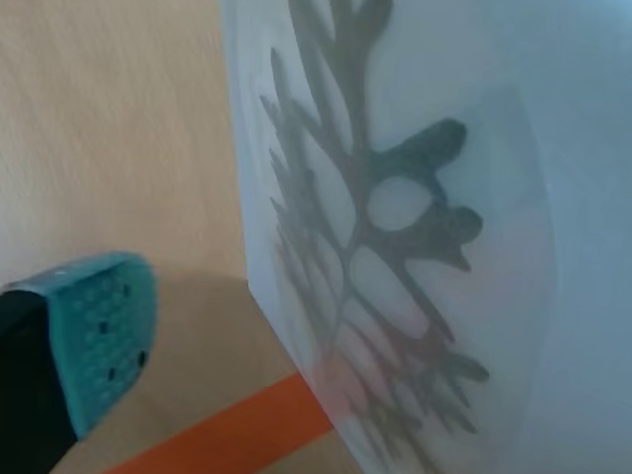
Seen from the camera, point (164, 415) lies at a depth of eighteen centimetres.
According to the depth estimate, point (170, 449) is seventeen centimetres from the camera.
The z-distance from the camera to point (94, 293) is eleven centimetres.
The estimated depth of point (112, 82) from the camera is twenty-five centimetres.
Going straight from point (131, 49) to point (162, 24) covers two centimetres.
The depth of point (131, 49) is twenty-six centimetres.
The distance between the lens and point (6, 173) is twenty-two centimetres.
